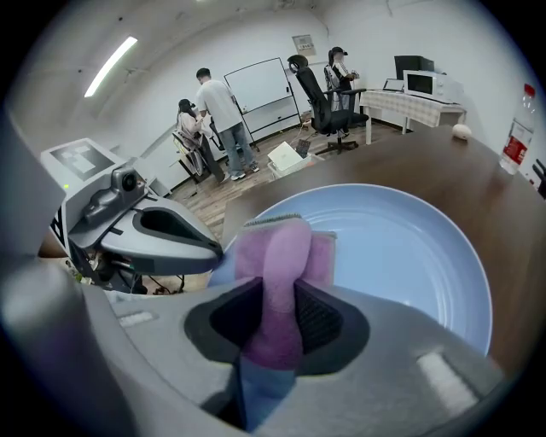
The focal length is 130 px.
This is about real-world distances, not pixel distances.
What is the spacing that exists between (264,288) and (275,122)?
3.65 metres

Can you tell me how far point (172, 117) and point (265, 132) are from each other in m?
2.40

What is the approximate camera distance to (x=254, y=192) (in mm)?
251

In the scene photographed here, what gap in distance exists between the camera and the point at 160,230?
0.383 feet

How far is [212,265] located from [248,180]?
2012 millimetres

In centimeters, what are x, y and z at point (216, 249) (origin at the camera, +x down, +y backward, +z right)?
(3.3, -11.4, -5.7)

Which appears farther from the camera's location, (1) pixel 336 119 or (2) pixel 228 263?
(1) pixel 336 119

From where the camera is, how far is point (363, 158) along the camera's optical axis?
20.6cm

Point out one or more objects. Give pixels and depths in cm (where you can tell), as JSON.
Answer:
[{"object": "purple cloth", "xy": [281, 255], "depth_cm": 10.5}, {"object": "light blue plate", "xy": [401, 248]}, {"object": "bottle", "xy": [515, 137]}]

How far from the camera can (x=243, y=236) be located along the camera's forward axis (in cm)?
12.7

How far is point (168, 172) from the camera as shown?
3007 millimetres

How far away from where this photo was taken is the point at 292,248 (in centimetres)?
10.8

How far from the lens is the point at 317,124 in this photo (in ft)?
4.01

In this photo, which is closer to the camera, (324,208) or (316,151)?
(324,208)

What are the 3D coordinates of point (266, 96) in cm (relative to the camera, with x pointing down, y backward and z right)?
(-260.0, -225.0, -21.0)

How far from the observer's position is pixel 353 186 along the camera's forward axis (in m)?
0.14

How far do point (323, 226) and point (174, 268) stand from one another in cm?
16.0

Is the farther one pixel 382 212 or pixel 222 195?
pixel 222 195
